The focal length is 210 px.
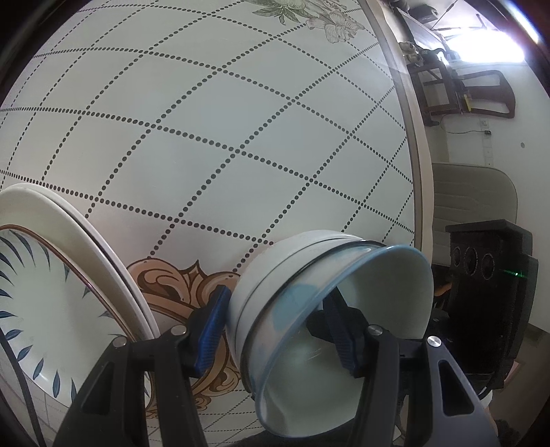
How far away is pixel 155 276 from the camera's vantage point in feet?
0.448

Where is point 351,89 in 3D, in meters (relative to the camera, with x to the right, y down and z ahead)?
(0.075, -0.144, 0.165)

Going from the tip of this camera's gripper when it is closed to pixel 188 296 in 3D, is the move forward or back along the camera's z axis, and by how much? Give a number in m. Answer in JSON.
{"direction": "forward", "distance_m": 0.019}

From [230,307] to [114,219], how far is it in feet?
0.333

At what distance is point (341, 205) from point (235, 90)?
134mm

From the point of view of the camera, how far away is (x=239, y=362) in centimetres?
8.7

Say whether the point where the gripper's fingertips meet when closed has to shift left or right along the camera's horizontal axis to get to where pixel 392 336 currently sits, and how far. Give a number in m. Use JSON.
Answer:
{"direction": "right", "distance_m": 0.048}

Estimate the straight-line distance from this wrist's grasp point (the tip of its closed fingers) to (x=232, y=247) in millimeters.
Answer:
48

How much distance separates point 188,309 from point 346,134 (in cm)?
20.6

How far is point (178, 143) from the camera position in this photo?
0.407ft

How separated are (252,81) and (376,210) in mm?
174

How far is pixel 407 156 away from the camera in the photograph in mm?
214

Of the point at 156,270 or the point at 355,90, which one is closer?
the point at 156,270

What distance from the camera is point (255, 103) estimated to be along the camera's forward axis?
13.7 centimetres

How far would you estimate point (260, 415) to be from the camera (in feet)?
0.229

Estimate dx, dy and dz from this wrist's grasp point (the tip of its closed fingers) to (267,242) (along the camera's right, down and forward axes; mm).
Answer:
(-7, -28, 36)

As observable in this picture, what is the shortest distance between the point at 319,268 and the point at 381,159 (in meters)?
0.167

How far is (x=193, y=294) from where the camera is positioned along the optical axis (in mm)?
151

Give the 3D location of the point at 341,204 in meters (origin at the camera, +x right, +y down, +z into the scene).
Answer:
(0.060, -0.028, 0.187)

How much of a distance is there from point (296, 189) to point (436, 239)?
78.2 centimetres

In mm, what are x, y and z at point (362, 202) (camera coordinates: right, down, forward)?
(86, -32, 197)

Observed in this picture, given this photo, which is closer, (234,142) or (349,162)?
(234,142)

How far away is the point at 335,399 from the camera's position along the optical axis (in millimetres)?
110

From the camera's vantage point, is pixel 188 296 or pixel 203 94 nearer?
pixel 203 94

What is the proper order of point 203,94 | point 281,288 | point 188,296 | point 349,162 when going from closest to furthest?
point 281,288 → point 203,94 → point 188,296 → point 349,162

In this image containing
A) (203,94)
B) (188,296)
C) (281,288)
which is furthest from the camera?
(188,296)

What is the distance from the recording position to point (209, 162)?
5.35 inches
